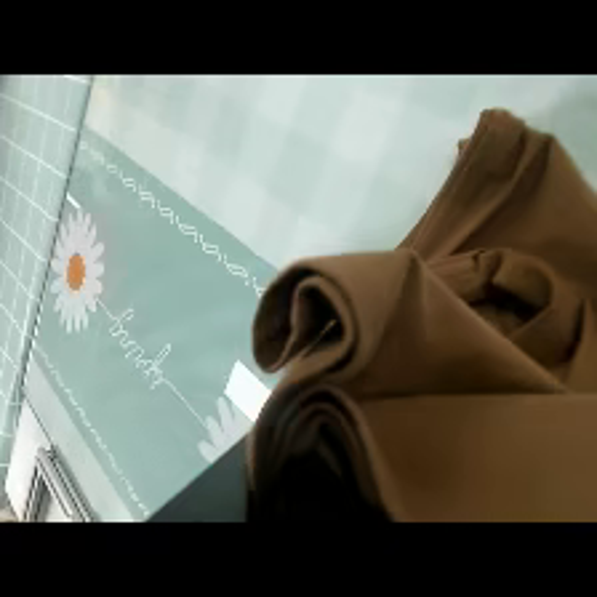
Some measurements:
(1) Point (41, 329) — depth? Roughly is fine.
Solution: I'd say 73 cm.
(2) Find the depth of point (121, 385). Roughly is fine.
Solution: About 56 cm from the camera.
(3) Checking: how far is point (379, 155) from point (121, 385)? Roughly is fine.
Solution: They're about 34 cm apart.
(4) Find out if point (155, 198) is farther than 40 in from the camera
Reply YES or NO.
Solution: NO
